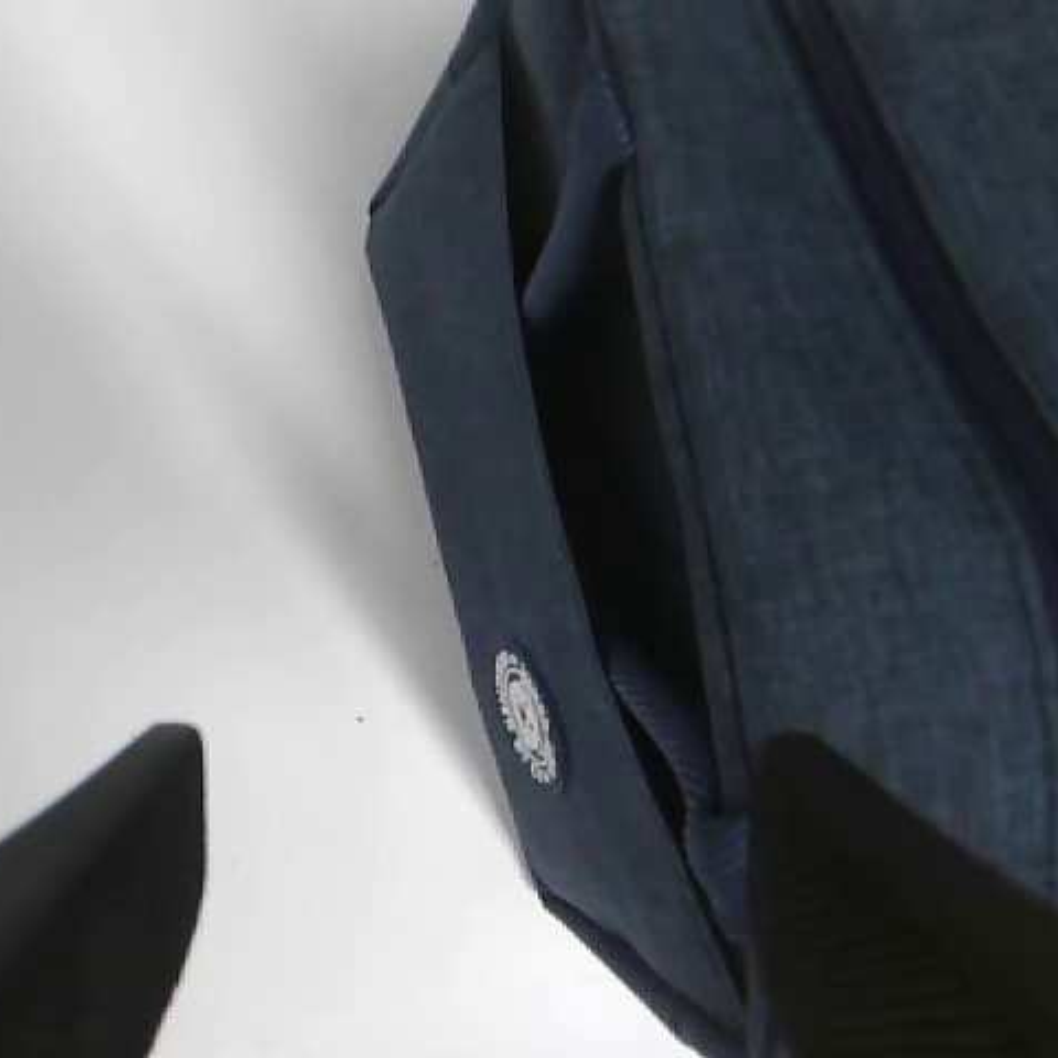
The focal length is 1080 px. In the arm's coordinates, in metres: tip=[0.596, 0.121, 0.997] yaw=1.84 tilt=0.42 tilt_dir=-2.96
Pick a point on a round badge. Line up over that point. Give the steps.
Round badge: pixel (530, 717)
Where the gripper would land: (444, 646)
Offset right in the picture: about 0.015 m
Offset up in the picture: about -0.005 m
Picture right, in the arm's axes = (cos(yaw), sin(yaw)) = (cos(1.84), sin(1.84)) = (-0.266, 0.964)
Picture up, in the arm's axes = (-sin(yaw), cos(yaw)) = (-0.964, -0.266)
Move = offset right * picture right + offset up * picture up = 0.015 * (-0.266, 0.964) + (-0.005) * (-0.964, -0.266) = (0.001, 0.016) m
Goal = tip + move = (0.596, 0.121) + (0.001, 0.016) = (0.597, 0.137) m
Length of the move = sqrt(0.001^2 + 0.016^2) = 0.016 m
Lined up before the move (within 0.02 m)? 0.016 < 0.02, so yes
